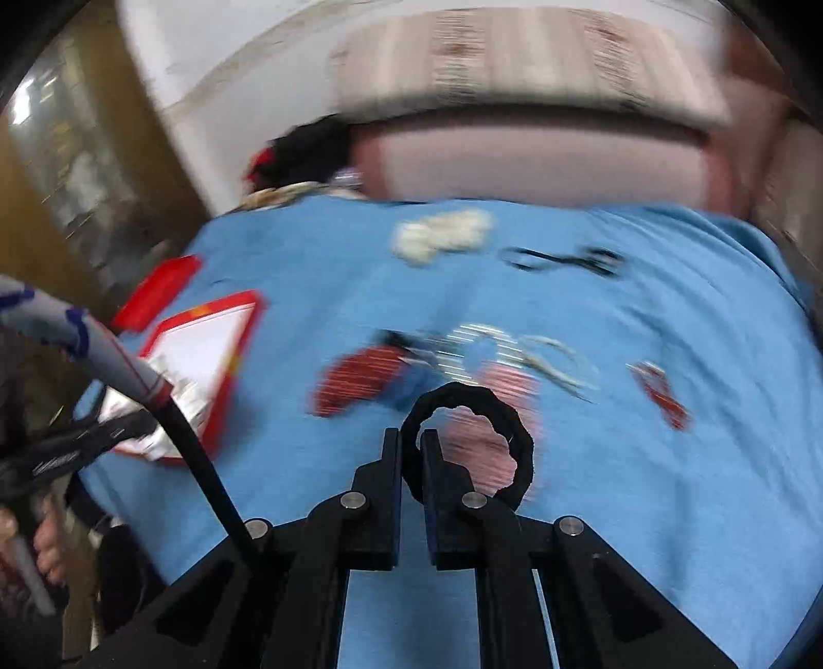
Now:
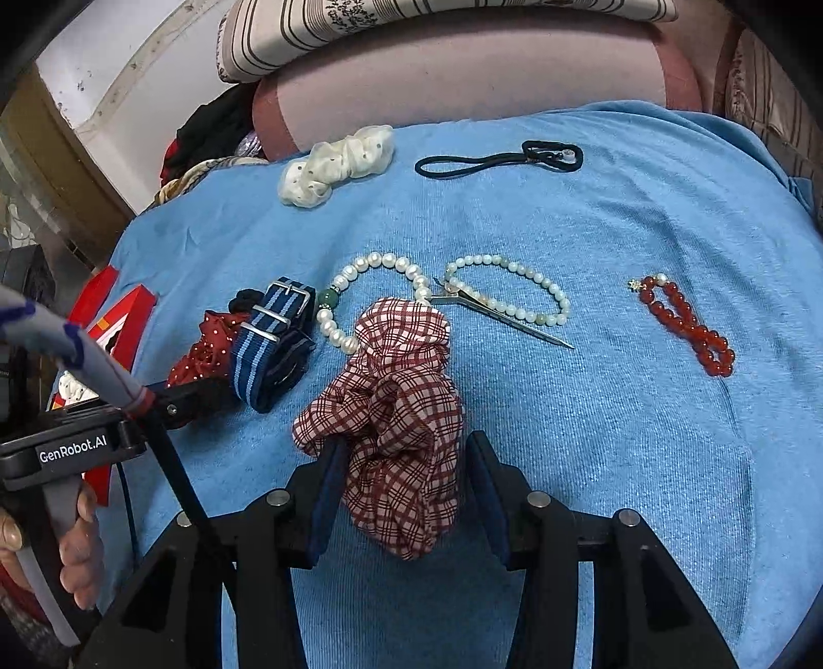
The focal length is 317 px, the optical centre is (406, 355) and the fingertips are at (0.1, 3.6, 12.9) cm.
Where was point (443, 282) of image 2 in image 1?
[521, 351]
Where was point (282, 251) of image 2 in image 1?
[399, 299]
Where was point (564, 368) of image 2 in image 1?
[584, 414]
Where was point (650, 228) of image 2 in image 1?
[654, 330]
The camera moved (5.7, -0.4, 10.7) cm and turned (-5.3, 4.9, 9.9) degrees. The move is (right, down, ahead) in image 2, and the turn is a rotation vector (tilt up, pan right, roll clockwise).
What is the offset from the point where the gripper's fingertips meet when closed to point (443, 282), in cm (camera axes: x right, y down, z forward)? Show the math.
In image 1: (521, 351)
Lens distortion: too large to triangulate
Depth ≈ 17.9 cm
Right of the camera = (x - centre x) * depth / focal length = (443 - 406) * 17.9 / 317 = 2.1 cm
Down from the camera = (y - centre y) * depth / focal length = (282 - 355) * 17.9 / 317 = -4.1 cm
From the fingertips = (right, down, depth) - fingertips = (2.1, -4.1, 17.9) - (0.1, 3.6, 12.9) = (2.0, -7.7, 5.0) cm
Would the fingertips close on that exact spot? no
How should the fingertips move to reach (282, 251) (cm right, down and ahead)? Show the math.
In image 1: (399, 299)
Lens distortion: too large to triangulate
Depth ≈ 24.8 cm
Right of the camera ≈ -10.7 cm
Down from the camera ≈ -8.9 cm
From the fingertips = (right, down, depth) - fingertips = (-10.7, -8.9, 24.8) - (0.1, 3.6, 12.9) = (-10.8, -12.5, 11.9) cm
Would the fingertips close on that exact spot? no
